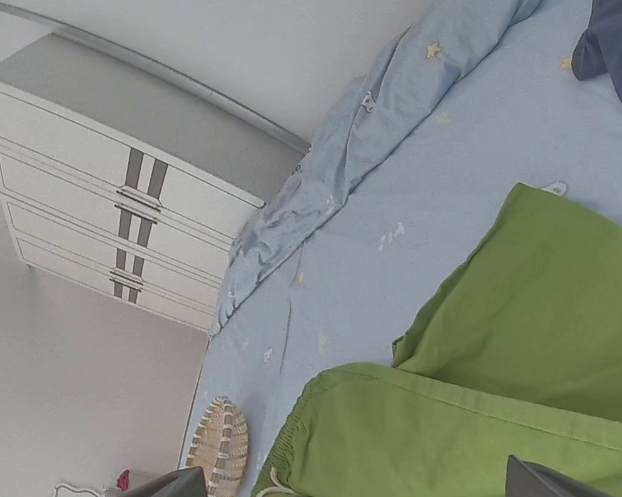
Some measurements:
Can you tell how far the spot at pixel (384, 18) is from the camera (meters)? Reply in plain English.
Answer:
The depth is 1.29 metres.
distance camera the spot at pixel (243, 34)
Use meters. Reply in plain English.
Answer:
Close to 1.43 metres.
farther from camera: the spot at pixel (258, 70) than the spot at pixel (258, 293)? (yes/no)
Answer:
Yes
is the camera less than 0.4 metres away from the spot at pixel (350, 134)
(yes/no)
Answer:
No
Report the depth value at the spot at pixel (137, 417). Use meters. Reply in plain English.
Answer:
I'd say 2.53 metres.
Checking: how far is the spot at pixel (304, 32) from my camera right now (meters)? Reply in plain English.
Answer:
1.40 metres or so.
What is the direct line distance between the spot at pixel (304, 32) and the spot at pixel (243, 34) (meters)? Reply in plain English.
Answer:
0.28 metres or so.
